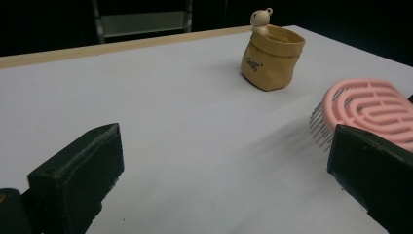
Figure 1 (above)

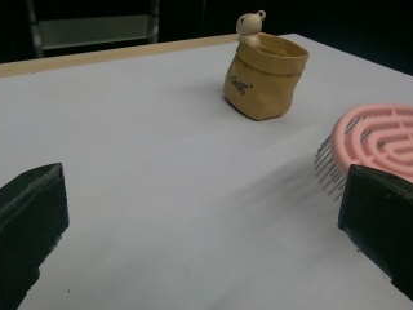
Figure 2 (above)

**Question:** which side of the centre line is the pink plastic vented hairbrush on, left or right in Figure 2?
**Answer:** Right.

